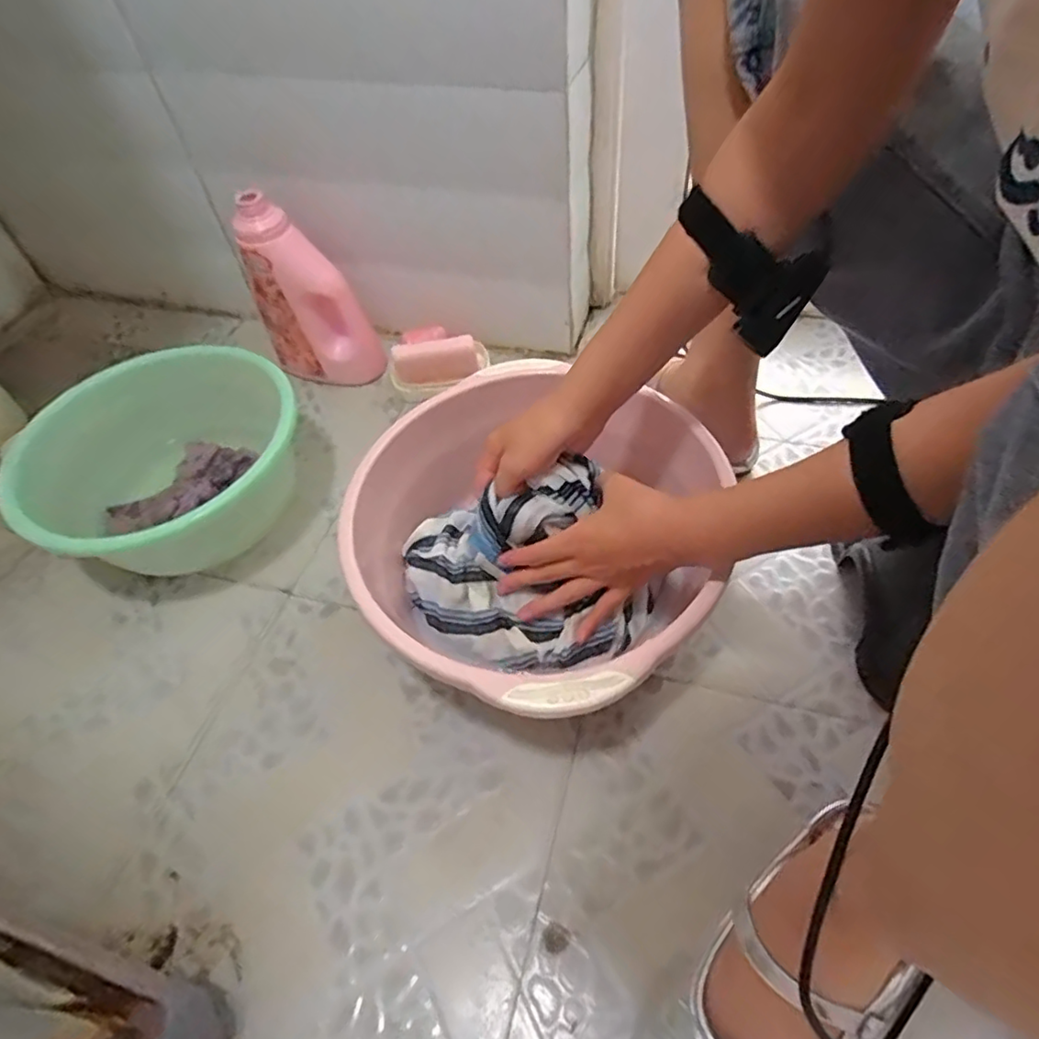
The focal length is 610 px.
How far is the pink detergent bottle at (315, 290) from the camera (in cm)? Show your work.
Opposite edges: (243, 191), (348, 386)
True size ≈ 26.5 cm
Size in the image = sqrt((348 - 243)^2 + (386 - 191)^2) = 221 px
Distance = focal length * true size / size in the image = 610 * 26.5 / 221 = 73.1 cm
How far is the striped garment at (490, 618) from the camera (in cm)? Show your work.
Opposite edges: (403, 578), (602, 496)
True size ≈ 17.8 cm
Size in the image = sqrt((602 - 403)^2 + (578 - 496)^2) = 215 px
Distance = focal length * true size / size in the image = 610 * 17.8 / 215 = 50.5 cm
